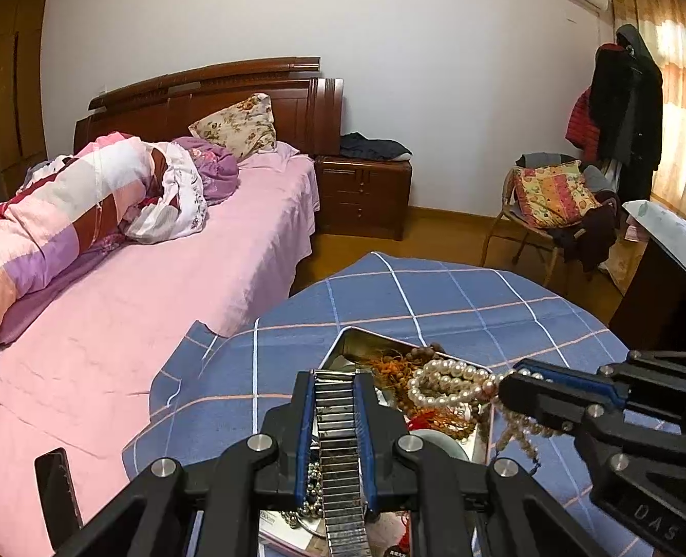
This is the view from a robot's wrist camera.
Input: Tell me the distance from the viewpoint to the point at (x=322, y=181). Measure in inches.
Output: 67.4 inches
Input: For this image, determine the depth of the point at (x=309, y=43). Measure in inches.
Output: 62.0 inches
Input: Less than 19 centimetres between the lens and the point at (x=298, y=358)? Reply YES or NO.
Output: NO
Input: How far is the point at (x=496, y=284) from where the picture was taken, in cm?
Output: 44.5 centimetres
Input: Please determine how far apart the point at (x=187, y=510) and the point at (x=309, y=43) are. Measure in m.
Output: 2.168 metres
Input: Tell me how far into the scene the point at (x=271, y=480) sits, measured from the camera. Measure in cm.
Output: 6.4 centimetres
